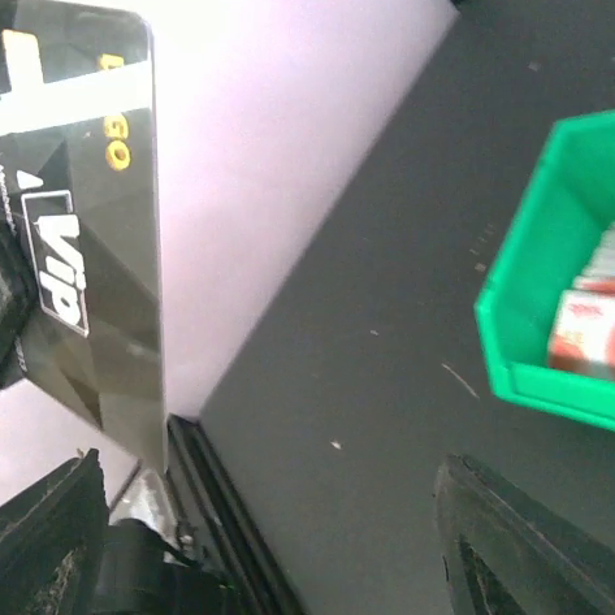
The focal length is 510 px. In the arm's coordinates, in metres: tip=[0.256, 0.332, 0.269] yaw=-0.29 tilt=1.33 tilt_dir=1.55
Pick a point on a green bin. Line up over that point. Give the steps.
Green bin: pixel (522, 329)
Going straight down, the gripper lands: right of the image
Offset right in the image ≈ -0.003 m
Offset up in the image ≈ 0.170 m
Image right, in the arm's axes = (cos(yaw), sin(yaw)) = (cos(-0.29), sin(-0.29)) = (0.958, -0.286)
Image up, in the arm's axes = (-sin(yaw), cos(yaw)) = (0.286, 0.958)
Move = offset right · image right + offset up · image up = -0.003 · (0.958, -0.286) + 0.170 · (0.286, 0.958) = (0.046, 0.164) m
Target = tip + move = (0.256, 0.332) + (0.046, 0.164) = (0.302, 0.496) m
Length of the move = √(0.046² + 0.164²) = 0.170 m
Lined up already (within 0.02 m)? 0.170 ≥ 0.02, so no
